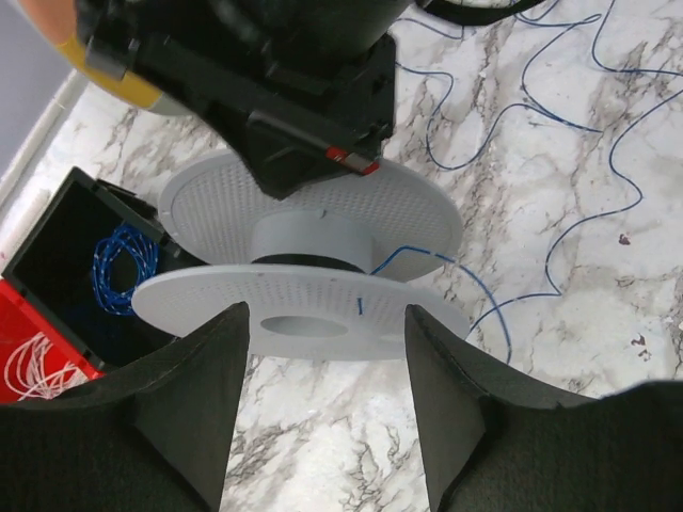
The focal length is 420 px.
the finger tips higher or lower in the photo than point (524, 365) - higher
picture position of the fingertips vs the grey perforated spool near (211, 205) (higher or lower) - lower
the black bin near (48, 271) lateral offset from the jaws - 0.278m to the left
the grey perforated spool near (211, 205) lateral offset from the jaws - 0.073m to the left
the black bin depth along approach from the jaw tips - 0.166m
